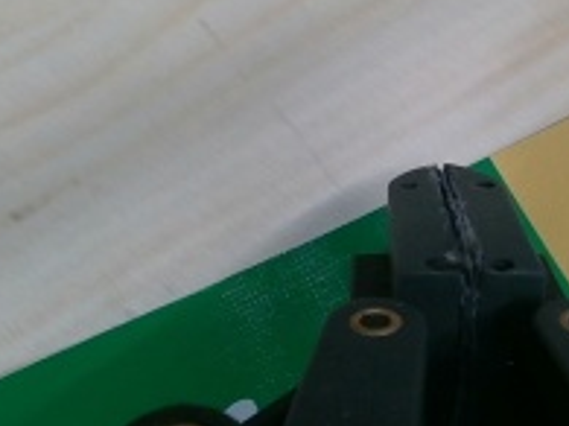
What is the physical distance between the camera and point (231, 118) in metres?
0.122

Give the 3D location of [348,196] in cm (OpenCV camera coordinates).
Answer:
(1.2, -0.3, 11.6)

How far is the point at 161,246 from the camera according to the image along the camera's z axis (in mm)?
114

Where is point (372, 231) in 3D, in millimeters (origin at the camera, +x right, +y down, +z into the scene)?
(16, 3, 111)

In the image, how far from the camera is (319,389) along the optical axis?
62mm

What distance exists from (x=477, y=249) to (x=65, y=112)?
0.082 metres

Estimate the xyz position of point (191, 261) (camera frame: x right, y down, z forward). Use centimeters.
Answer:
(-1.5, 0.8, 11.3)

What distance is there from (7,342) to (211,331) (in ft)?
0.104

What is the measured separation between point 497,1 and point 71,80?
0.088 m

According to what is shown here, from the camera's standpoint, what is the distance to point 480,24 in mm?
128

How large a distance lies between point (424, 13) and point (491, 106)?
25 millimetres

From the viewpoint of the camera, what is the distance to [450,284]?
0.075 m

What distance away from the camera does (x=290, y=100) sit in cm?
12.3

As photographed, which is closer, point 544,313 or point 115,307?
point 544,313

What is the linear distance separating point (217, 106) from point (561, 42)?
0.073 m

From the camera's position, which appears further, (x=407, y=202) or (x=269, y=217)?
(x=269, y=217)

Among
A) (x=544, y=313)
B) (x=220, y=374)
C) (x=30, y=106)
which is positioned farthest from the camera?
(x=30, y=106)

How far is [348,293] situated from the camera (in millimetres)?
96

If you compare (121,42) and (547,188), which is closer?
(547,188)

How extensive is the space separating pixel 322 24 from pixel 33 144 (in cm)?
5.9

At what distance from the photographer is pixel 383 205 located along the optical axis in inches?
4.55

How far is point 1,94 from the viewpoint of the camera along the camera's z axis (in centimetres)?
12.5

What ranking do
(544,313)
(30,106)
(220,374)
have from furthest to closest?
(30,106), (220,374), (544,313)
